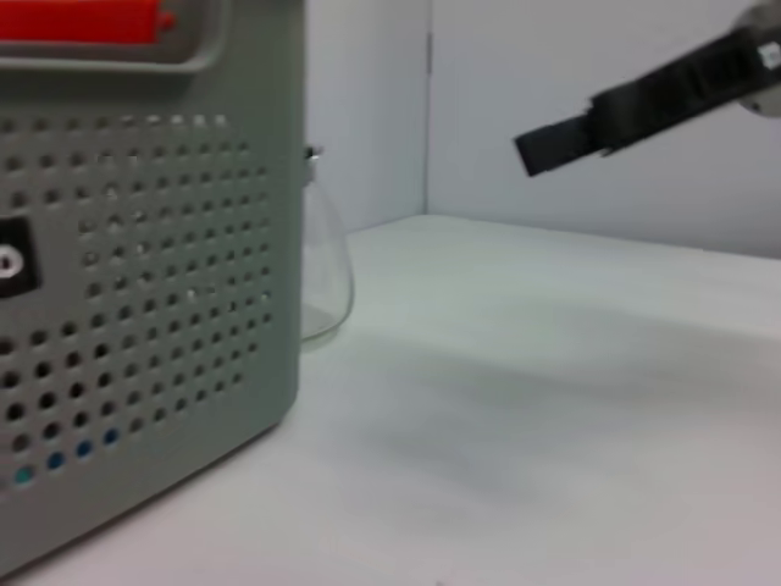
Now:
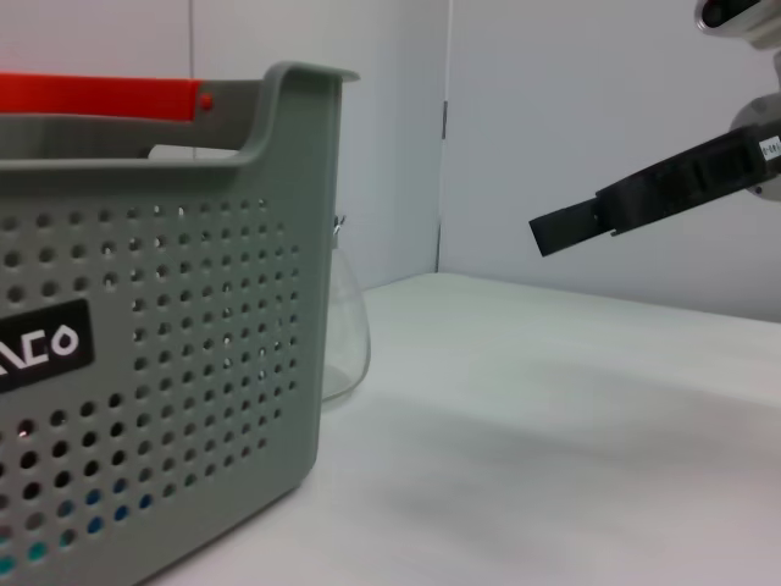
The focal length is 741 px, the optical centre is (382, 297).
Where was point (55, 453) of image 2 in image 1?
[5, 384]
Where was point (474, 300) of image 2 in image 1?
[462, 241]
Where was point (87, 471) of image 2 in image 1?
[42, 404]
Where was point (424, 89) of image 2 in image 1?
[405, 22]
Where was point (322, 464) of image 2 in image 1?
[305, 401]
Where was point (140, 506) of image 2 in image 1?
[105, 441]
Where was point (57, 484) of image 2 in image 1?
[10, 416]
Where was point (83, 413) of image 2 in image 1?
[33, 341]
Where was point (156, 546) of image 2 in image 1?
[126, 483]
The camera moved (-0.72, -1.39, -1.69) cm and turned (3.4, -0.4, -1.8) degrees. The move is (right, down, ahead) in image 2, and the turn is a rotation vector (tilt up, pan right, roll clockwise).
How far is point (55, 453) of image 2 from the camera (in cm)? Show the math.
In image 1: (5, 384)
Lens distortion: small
Without the rotation = (5, 384) rotated by (-3.4, 0.4, 1.8) degrees = (5, 417)
Shift in x = 5 - 55 = -50 px
Pixels from centre = 5 - 382 = -377 px
Depth = (focal length * move right - pixels from centre * move ahead) / shift = (741 * (-0.72) - (-377) * (-1.69)) / (-50) = (-533.52 - 637.13) / (-50) = -1170.65 / (-50) = 23.4 cm
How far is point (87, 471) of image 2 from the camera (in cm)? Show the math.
In image 1: (42, 404)
Lens distortion: small
Without the rotation = (42, 404) rotated by (-3.4, 0.4, 1.8) degrees = (41, 438)
Shift in x = 41 - 87 = -46 px
Pixels from centre = 41 - 382 = -341 px
Depth = (focal length * move right - pixels from centre * move ahead) / shift = (741 * (-0.72) - (-341) * (-1.69)) / (-46) = (-533.52 - 576.29) / (-46) = -1109.81 / (-46) = 24.1 cm
